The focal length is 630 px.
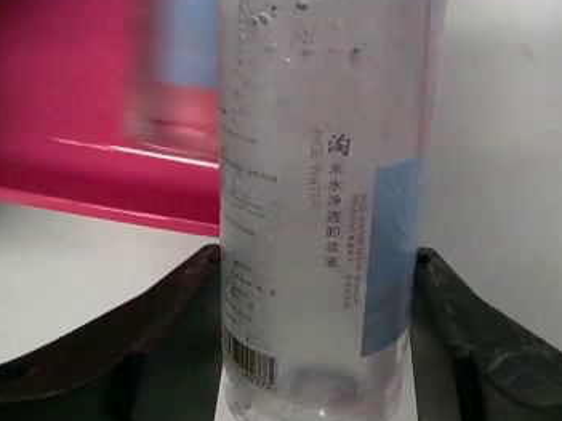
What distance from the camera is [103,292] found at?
281mm

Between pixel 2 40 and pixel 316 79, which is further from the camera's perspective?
pixel 2 40

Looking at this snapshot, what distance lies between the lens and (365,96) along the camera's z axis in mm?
107

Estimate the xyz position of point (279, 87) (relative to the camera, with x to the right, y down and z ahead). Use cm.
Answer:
(0.0, -2.1, 10.8)

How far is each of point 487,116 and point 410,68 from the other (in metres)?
0.12

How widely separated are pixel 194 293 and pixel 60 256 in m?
0.18

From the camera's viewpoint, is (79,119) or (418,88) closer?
(418,88)

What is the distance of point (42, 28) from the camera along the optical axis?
0.764 feet

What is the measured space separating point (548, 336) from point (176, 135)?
0.16 meters

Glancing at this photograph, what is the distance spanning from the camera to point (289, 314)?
0.12 meters

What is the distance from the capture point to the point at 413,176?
12.0cm

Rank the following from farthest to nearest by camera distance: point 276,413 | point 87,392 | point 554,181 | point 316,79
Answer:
point 554,181
point 276,413
point 316,79
point 87,392

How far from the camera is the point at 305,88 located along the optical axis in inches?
4.21

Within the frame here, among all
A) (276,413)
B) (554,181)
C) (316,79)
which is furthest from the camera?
(554,181)

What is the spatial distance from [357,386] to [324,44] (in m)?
0.07

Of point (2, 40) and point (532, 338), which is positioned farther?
point (2, 40)

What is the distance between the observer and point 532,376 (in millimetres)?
71

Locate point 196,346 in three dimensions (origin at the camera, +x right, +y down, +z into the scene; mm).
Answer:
(-15, 24, 113)

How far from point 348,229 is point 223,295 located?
3.3 cm

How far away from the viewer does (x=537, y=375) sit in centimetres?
7.2

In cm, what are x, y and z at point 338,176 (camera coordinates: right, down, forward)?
(1.0, -0.6, 11.2)

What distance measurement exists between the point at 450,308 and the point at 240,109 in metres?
0.05

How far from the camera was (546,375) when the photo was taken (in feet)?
0.24
